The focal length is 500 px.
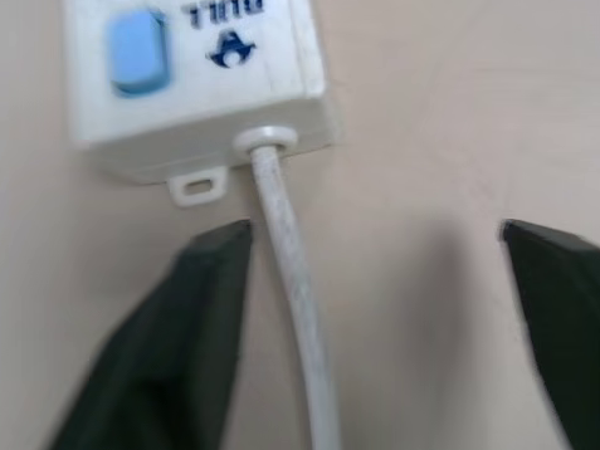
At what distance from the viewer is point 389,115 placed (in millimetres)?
136

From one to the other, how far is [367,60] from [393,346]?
0.079m

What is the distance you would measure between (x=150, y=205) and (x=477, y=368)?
3.80 inches

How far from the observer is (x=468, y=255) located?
0.125 metres

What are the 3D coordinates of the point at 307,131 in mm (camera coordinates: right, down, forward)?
(2, -23, 122)

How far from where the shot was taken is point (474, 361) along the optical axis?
0.119m

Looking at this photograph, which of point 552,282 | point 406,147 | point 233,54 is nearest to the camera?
point 552,282

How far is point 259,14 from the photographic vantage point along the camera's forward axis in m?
0.111

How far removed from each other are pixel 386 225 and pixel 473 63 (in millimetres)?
53

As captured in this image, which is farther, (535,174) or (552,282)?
(535,174)

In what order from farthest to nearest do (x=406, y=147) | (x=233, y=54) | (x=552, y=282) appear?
(x=406, y=147)
(x=233, y=54)
(x=552, y=282)

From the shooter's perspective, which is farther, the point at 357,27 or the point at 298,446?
the point at 357,27

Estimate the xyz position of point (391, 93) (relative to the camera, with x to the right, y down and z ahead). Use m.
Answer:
(0.026, -0.037, 0.137)

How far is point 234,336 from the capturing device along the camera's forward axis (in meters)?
0.090

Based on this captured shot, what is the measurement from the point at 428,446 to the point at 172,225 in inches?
3.40

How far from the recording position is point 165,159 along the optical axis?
0.409 feet

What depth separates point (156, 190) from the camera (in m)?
0.142

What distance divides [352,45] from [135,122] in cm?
6.7

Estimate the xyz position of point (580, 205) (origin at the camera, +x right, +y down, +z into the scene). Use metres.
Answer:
(0.072, -0.005, 0.123)

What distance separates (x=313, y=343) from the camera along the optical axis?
11.7 cm

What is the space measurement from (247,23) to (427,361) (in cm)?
9.0

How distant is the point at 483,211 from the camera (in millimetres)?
126
